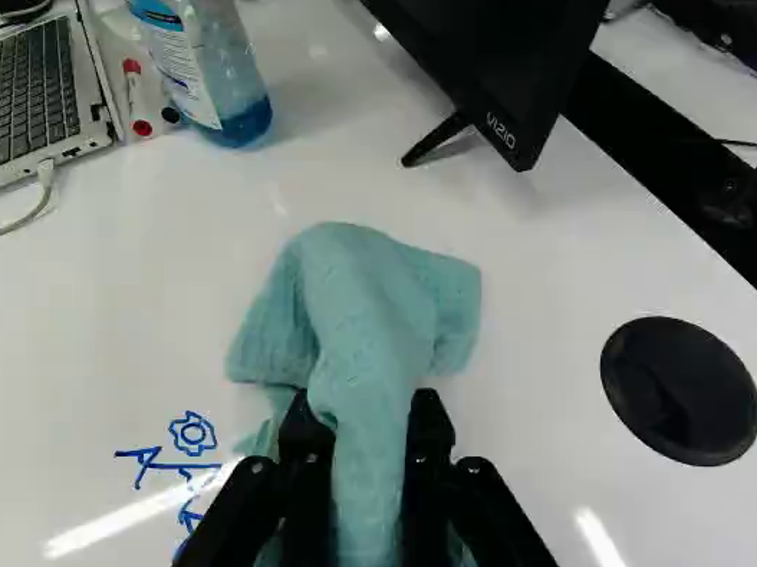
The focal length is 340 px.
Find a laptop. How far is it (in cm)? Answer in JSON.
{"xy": [20, 99], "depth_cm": 35.3}
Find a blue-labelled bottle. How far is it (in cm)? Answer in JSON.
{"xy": [183, 5], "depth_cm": 22.1}
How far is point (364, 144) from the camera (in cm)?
30.7
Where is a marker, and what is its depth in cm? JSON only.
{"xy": [141, 127], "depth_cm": 32.3}
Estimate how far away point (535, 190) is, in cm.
27.3
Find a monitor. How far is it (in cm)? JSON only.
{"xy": [499, 30], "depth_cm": 19.7}
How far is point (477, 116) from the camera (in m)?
0.243
